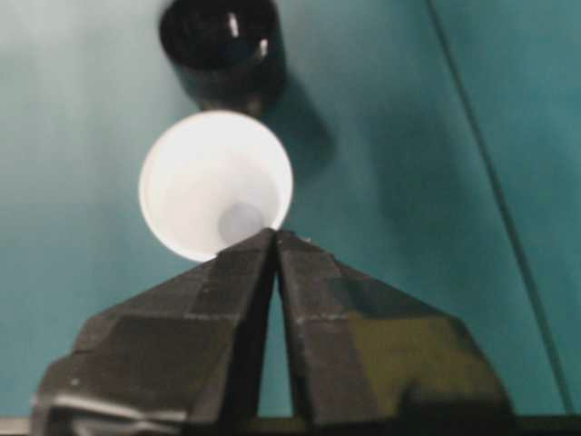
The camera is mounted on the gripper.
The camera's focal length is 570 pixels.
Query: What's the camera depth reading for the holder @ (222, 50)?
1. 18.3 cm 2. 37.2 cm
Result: 2. 37.2 cm
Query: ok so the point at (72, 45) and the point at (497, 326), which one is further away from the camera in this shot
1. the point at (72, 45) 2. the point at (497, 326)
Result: 1. the point at (72, 45)
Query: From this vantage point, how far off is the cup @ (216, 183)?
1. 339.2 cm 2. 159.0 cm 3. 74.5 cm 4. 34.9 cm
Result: 4. 34.9 cm
